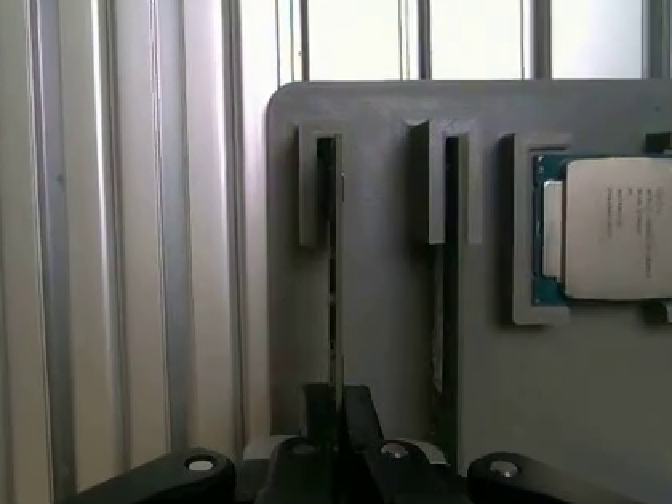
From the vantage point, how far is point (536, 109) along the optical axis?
0.664 feet

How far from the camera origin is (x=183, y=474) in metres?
0.099

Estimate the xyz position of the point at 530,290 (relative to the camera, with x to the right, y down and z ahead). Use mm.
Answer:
(58, 11, 196)

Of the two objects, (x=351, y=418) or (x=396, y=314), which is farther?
(x=396, y=314)

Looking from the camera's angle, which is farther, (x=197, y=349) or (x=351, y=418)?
(x=197, y=349)

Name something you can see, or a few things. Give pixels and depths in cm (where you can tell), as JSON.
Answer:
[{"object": "processor chip", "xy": [618, 228], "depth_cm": 19.2}, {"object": "ram", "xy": [333, 271]}, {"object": "fixture plate", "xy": [602, 389], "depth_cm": 21.1}]

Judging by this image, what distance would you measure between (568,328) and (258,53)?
0.437 feet

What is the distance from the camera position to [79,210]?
20.0 cm

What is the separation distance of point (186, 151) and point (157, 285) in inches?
1.78

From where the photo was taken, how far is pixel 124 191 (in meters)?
0.201

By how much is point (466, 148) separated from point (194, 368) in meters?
0.111

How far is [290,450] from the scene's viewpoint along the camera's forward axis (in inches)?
4.45

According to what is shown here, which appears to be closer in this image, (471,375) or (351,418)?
(351,418)

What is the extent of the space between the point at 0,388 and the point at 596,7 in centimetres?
23.3

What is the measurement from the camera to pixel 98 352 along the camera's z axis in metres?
0.203

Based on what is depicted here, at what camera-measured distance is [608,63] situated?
0.210m

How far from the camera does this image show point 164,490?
3.70 inches

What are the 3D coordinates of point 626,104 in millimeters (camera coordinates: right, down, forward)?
(91, -47, 205)
